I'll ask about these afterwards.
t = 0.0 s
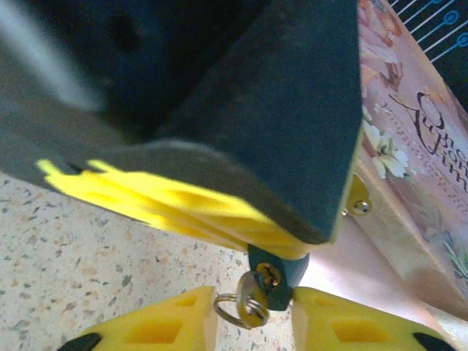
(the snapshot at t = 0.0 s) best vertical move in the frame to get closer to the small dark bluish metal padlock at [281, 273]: up
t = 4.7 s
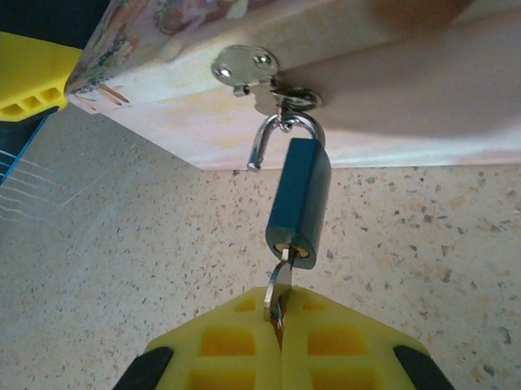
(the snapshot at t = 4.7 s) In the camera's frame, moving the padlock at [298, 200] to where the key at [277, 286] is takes 0.5 centimeters to the left, 1.9 centimeters down and 0.2 centimeters back.
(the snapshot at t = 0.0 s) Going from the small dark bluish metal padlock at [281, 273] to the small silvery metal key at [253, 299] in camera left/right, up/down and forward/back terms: 0.8 centimeters to the left, 0.6 centimeters down and 0.4 centimeters back.
